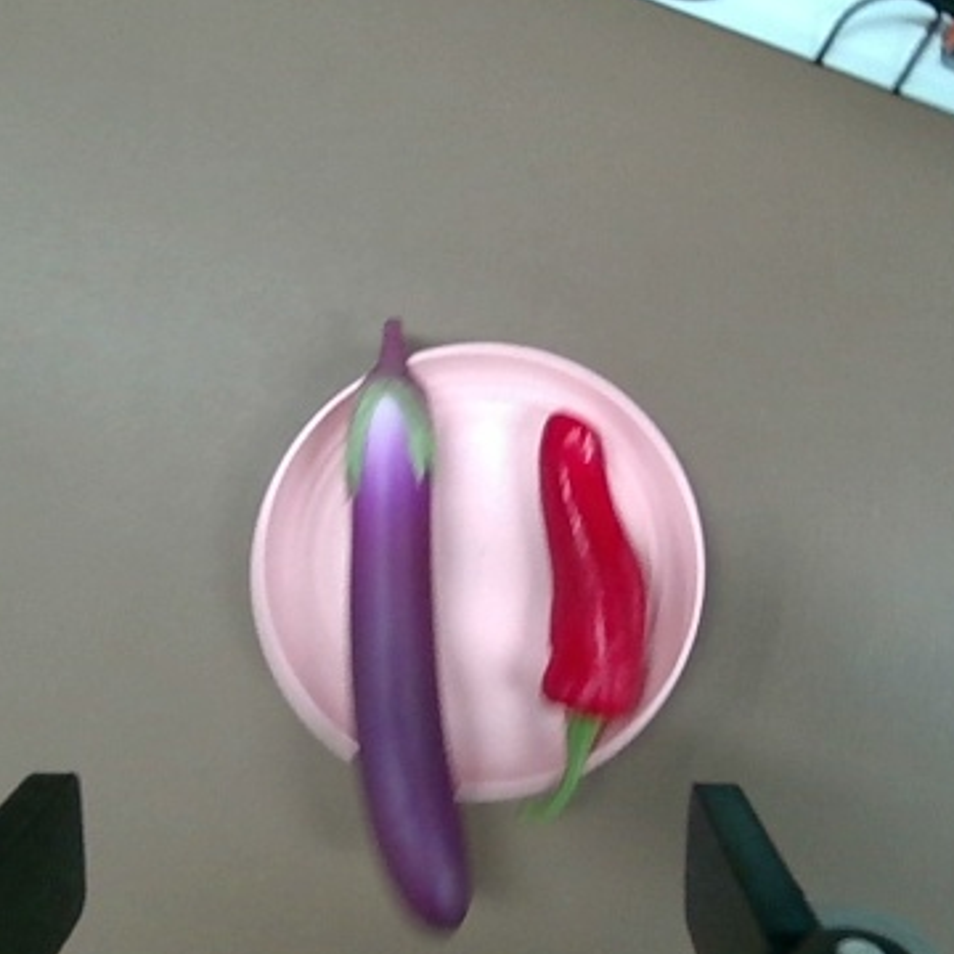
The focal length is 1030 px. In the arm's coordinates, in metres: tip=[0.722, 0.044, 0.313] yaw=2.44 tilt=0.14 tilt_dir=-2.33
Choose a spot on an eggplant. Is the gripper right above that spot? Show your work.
Eggplant: pixel (401, 658)
Going straight down, the gripper lands at: (424, 640)
Gap right in the image ≈ -0.009 m
Gap up in the image ≈ -0.006 m
Image right, in the arm's axes = (cos(yaw), sin(yaw)) = (cos(2.44), sin(2.44)) = (-0.764, 0.645)
Image up, in the arm's axes = (-sin(yaw), cos(yaw)) = (-0.645, -0.764)
Move = gap right × image right + gap up × image up = -0.009 × (-0.764, 0.645) + (-0.006) × (-0.645, -0.764) = (0.011, -0.001) m
Goal = tip + move = (0.722, 0.044) + (0.011, -0.001) = (0.733, 0.043) m
Distance to move = √(0.011² + (-0.001)²) = 0.011 m
Lined up (within 0.02 m)? 0.011 < 0.02, so yes
